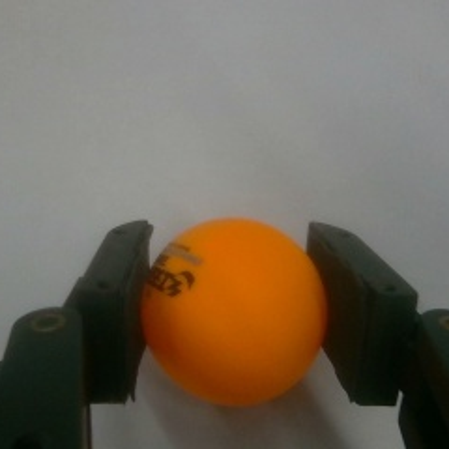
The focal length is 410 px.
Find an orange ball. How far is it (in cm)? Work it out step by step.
Location: (232, 300)
Edge pixels: (234, 219), (234, 405)
Size in the image = 405 - 219 = 186 px
True size ~ 3.6 cm
Depth = focal length * true size / size in the image = 410 * 3.6 / 186 = 7.9 cm
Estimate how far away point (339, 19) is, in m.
0.160
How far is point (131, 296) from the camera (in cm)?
7.7
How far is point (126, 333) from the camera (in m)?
0.072
